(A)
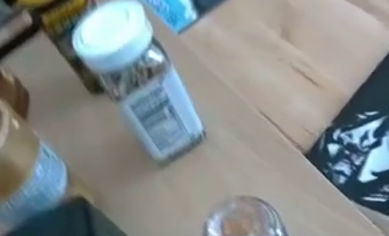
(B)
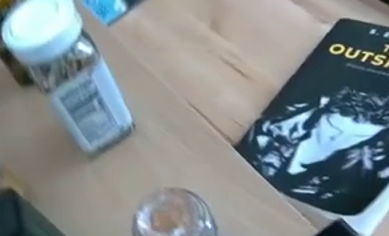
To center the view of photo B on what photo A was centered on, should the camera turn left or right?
left
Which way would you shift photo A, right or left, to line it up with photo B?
left
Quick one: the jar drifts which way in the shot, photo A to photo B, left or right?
left
